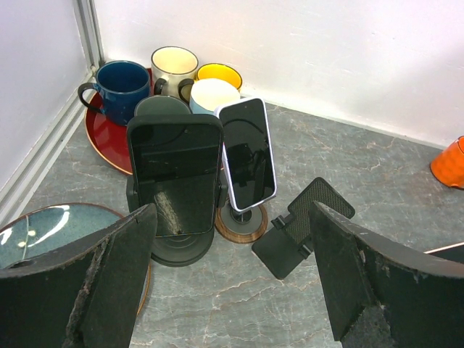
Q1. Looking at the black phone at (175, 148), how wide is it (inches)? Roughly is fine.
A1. Roughly 3 inches.

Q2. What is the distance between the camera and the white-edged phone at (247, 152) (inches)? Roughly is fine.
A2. Roughly 15 inches.

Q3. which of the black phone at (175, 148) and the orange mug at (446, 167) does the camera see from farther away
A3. The orange mug.

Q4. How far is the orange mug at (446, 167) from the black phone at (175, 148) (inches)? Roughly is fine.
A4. Roughly 25 inches.

